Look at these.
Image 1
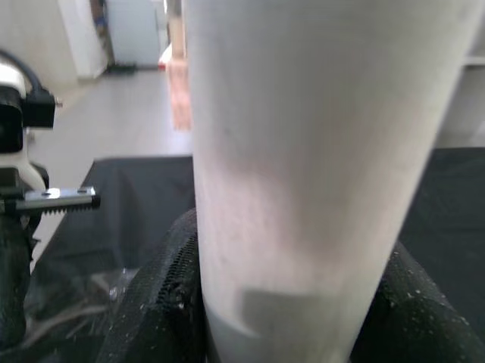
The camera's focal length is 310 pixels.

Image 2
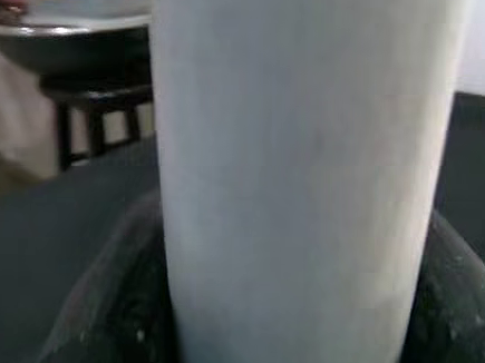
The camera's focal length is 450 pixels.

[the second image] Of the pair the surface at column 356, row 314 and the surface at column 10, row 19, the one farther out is the surface at column 10, row 19.
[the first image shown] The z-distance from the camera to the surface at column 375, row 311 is 61 mm.
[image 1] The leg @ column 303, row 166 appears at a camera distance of 50 mm.
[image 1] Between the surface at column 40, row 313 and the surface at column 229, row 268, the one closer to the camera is the surface at column 229, row 268.
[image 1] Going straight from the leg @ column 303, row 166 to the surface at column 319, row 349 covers 36 mm.
